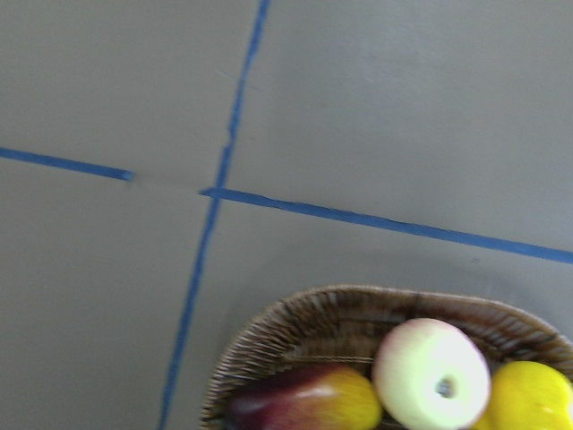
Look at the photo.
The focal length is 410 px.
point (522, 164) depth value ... 371 millimetres
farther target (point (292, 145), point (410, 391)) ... point (292, 145)
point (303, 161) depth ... 390 millimetres
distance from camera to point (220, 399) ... 338 millimetres
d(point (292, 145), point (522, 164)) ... 208 millimetres
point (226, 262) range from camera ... 387 millimetres
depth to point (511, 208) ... 368 millimetres
